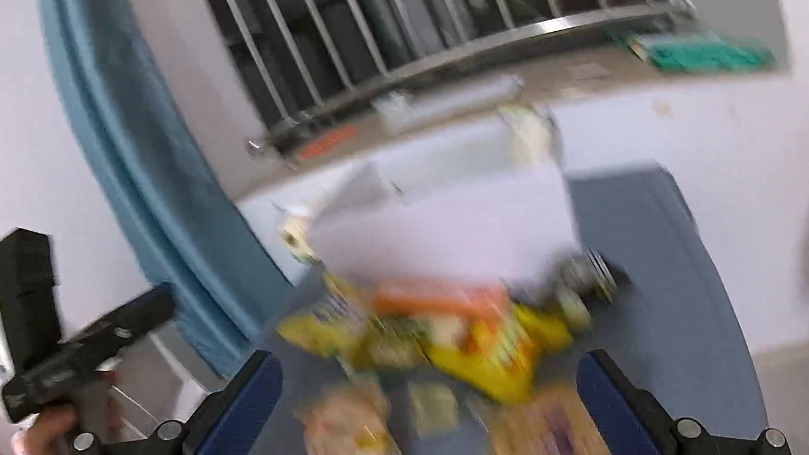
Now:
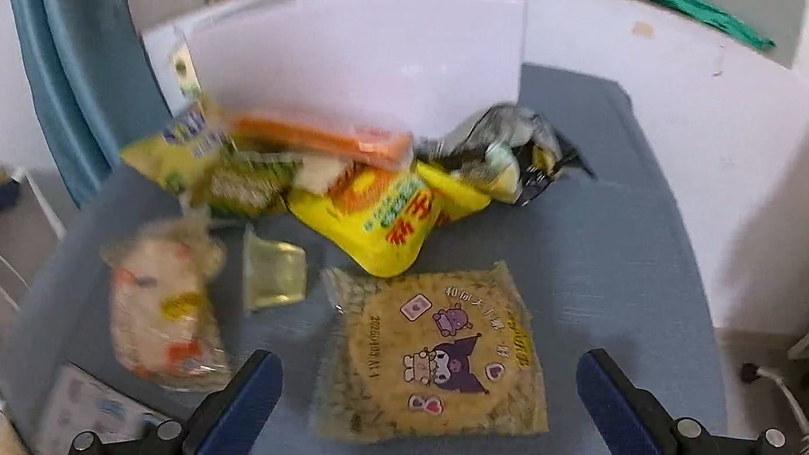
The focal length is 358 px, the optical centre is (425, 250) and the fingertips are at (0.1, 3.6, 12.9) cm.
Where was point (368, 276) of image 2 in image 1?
[499, 402]
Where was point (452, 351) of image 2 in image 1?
[560, 439]
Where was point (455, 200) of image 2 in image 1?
[547, 339]
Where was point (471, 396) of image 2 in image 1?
out of view
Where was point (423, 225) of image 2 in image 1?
[528, 358]
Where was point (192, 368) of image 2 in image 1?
out of view
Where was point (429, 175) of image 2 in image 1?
[524, 319]
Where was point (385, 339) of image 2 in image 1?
[517, 440]
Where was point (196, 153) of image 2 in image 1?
[350, 331]
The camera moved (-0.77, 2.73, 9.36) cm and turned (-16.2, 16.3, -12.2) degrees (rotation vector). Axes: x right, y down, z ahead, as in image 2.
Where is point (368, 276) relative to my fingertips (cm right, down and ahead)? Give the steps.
In image 1: (499, 402)
Lens distortion: too large to triangulate
Depth by eye ≈ 18.0 cm
Right of the camera = (x − centre x) × depth ÷ focal length = (368 − 425) × 18.0 ÷ 358 = -2.9 cm
Down from the camera = (y − centre y) × depth ÷ focal length = (276 − 250) × 18.0 ÷ 358 = 1.3 cm
From the fingertips = (right, down, depth) − fingertips = (-2.9, 1.3, 18.0) − (0.1, 3.6, 12.9) = (-3.0, -2.3, 5.1) cm
If I closed now, would that point be between the fingertips? no
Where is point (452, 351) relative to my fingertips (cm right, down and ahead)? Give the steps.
In image 1: (560, 439)
Lens distortion: too large to triangulate
Depth by eye ≈ 14.6 cm
Right of the camera = (x − centre x) × depth ÷ focal length = (452 − 425) × 14.6 ÷ 358 = 1.1 cm
Down from the camera = (y − centre y) × depth ÷ focal length = (351 − 250) × 14.6 ÷ 358 = 4.1 cm
From the fingertips = (right, down, depth) − fingertips = (1.1, 4.1, 14.6) − (0.1, 3.6, 12.9) = (1.0, 0.5, 1.7) cm
If I closed now, would that point be between the fingertips? maybe
